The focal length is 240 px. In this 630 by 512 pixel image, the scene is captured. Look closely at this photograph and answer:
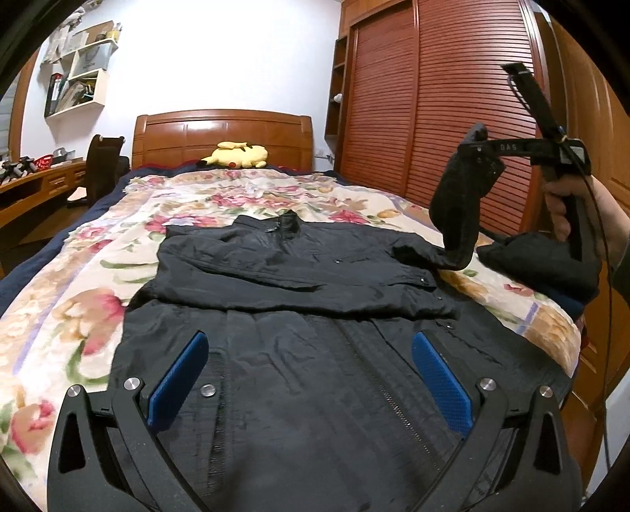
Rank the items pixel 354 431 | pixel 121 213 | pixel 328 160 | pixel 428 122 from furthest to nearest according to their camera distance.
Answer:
pixel 328 160, pixel 428 122, pixel 121 213, pixel 354 431

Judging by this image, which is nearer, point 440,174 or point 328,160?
point 440,174

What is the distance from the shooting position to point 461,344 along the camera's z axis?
24.8cm

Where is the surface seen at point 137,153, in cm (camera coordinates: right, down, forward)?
(-115.6, -75.7, 121.8)

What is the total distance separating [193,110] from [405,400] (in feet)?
6.070

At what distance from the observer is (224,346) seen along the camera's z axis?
0.226 meters

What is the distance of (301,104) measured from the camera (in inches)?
62.19

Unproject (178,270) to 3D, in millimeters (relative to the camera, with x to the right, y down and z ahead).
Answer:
(-188, 7, 317)

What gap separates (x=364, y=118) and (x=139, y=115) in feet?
5.032

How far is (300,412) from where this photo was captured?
0.163m

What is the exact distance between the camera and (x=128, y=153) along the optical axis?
4.058ft

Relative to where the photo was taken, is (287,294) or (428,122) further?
(428,122)

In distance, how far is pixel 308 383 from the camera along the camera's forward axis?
191 millimetres

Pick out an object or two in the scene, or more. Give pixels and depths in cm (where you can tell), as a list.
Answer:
- black zip jacket (295, 315): 27.8 cm
- wooden headboard (225, 134): 142.9 cm
- flowered bedspread (79, 276)
- yellow plush toy (236, 154): 136.4 cm

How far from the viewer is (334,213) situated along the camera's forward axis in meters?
0.754

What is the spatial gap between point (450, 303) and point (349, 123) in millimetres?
1478

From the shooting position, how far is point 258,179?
125.6cm

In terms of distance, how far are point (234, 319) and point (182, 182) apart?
3.767 feet
